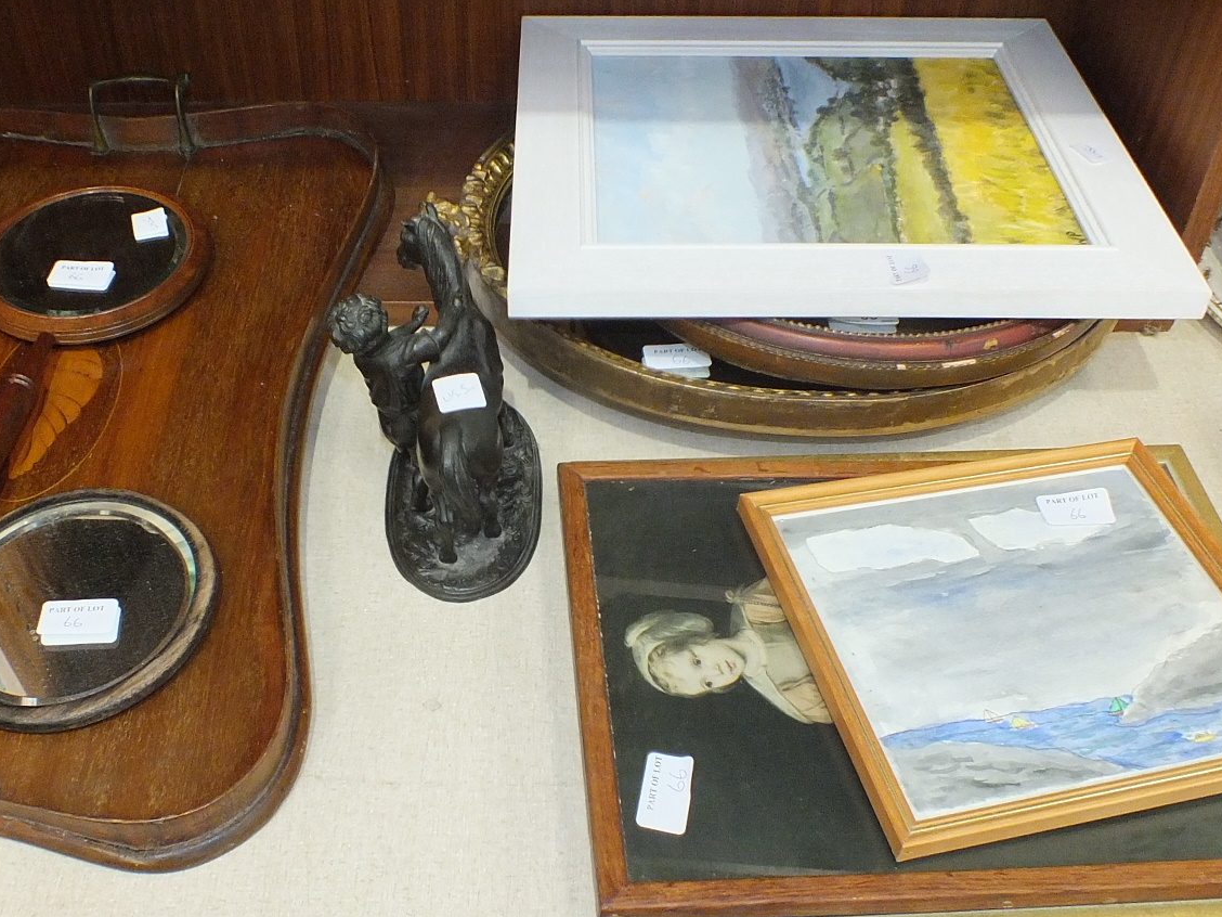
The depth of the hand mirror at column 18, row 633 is 67.7 cm.
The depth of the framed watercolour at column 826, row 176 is 77.2 cm.
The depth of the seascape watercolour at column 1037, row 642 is 66.9 cm.
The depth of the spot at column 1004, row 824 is 60.8 cm.
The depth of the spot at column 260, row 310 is 81.9 cm.
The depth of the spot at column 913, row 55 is 84.8 cm.
